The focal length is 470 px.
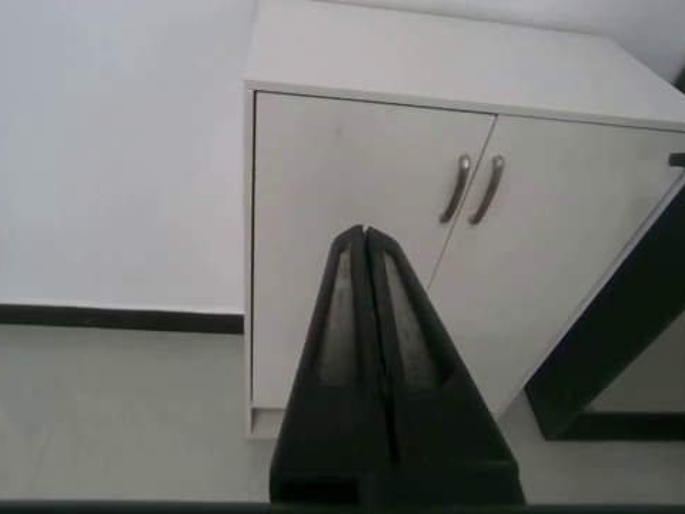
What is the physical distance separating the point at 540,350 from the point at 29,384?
3.806ft

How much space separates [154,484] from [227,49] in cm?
90.2

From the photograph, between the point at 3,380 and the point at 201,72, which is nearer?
the point at 201,72

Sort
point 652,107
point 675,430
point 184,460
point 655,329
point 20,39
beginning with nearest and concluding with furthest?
point 652,107 < point 20,39 < point 655,329 < point 184,460 < point 675,430

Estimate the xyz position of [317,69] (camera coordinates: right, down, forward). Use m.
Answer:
(-0.029, -0.211, 0.524)

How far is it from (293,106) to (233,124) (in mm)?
395

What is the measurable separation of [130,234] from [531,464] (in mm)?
1106

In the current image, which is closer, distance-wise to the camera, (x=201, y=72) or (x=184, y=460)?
(x=201, y=72)

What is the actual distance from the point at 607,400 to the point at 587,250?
0.547 metres

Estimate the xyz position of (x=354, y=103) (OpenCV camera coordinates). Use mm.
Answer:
(12, -168, 511)

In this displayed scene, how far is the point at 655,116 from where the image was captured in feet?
1.910

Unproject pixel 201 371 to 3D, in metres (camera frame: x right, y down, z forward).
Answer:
(-0.364, 0.295, 1.189)

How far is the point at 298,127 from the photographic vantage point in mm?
523

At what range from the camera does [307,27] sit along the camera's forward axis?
622 mm

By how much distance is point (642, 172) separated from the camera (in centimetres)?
62.7

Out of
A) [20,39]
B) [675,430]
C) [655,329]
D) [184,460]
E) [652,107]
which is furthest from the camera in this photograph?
[675,430]

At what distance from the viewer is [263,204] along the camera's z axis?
0.592 meters

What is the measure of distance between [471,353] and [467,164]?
0.442 m

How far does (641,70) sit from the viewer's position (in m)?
0.705

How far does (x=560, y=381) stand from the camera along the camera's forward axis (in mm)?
1150

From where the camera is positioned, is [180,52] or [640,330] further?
[640,330]

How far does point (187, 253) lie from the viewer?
3.517 ft

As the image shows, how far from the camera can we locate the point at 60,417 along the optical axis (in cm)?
105.8
